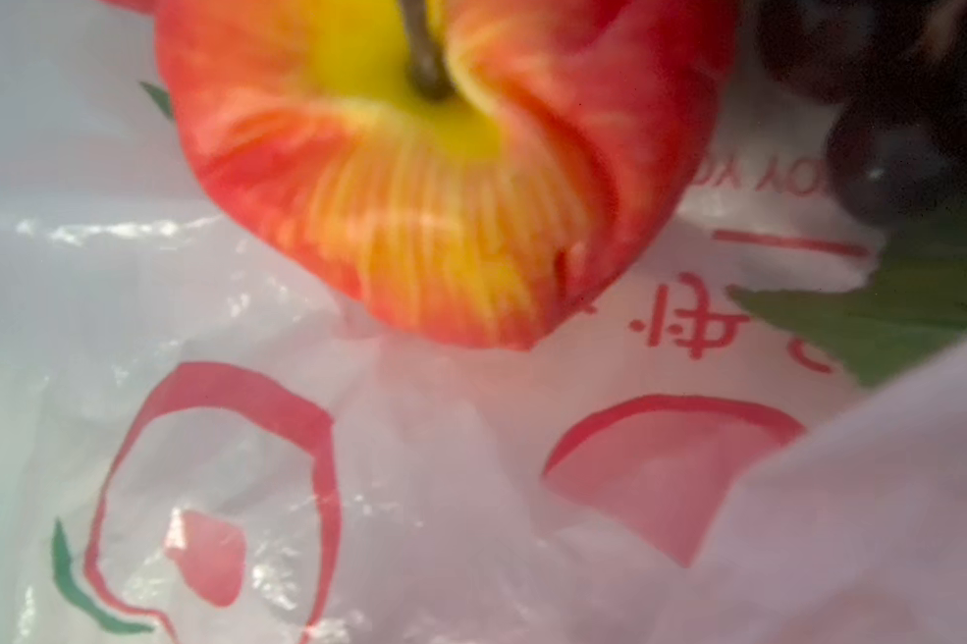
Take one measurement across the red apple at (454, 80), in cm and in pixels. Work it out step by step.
Actual size ≈ 6.1 cm
Opposite edges: (166, 80), (724, 80)
Size in pixels = 724 - 166 = 558 px
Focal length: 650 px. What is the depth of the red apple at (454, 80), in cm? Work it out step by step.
Depth = focal length · actual size / size in pixels = 650 · 6.1 / 558 = 7.1 cm
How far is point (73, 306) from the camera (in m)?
0.118
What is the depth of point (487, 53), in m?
0.062
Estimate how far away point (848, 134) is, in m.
0.087
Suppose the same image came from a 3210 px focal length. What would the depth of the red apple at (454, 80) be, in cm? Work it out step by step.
Depth = focal length · actual size / size in pixels = 3210 · 6.1 / 558 = 35.1 cm
